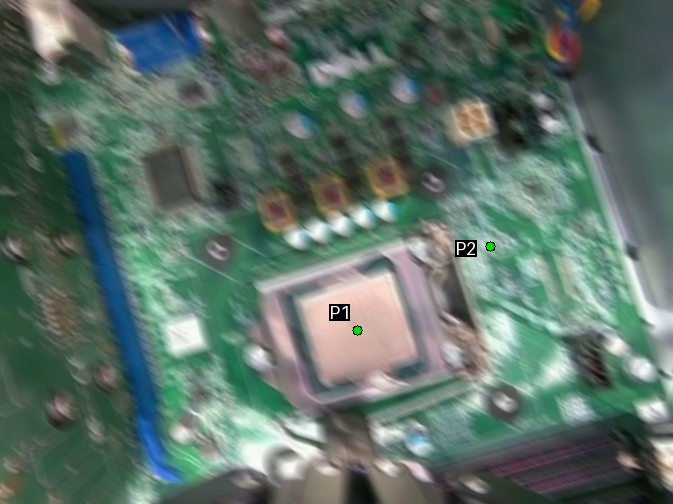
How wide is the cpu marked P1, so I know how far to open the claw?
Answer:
3.2 centimeters.
